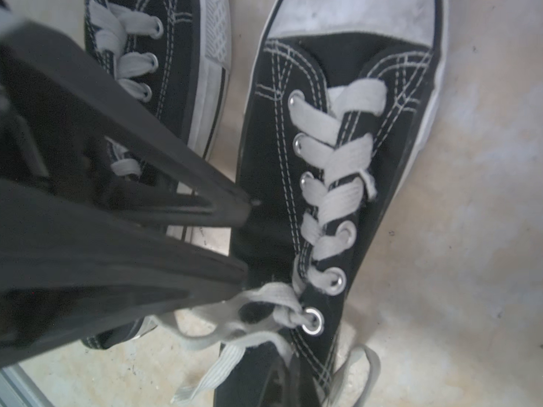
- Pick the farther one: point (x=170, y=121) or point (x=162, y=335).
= point (x=162, y=335)
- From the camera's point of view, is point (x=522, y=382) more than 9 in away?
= no
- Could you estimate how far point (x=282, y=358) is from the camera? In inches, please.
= 3.4
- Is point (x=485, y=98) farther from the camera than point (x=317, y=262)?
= yes
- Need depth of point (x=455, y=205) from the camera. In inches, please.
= 4.5
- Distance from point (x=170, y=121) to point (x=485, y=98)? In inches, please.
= 6.3
